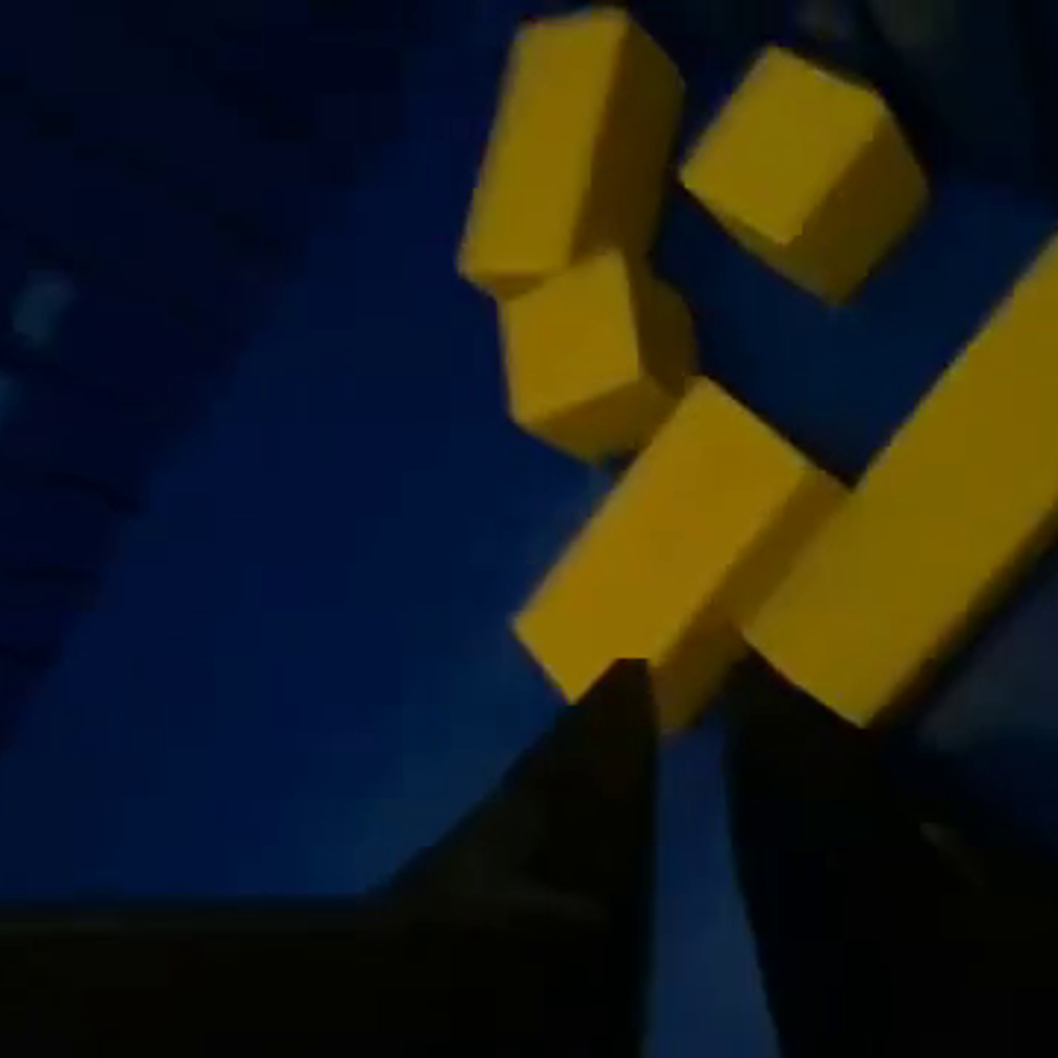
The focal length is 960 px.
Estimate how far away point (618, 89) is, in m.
0.192
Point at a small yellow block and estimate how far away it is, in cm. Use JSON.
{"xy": [718, 504], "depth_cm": 15.9}
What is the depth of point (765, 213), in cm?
16.7
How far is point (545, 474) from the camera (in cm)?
21.5
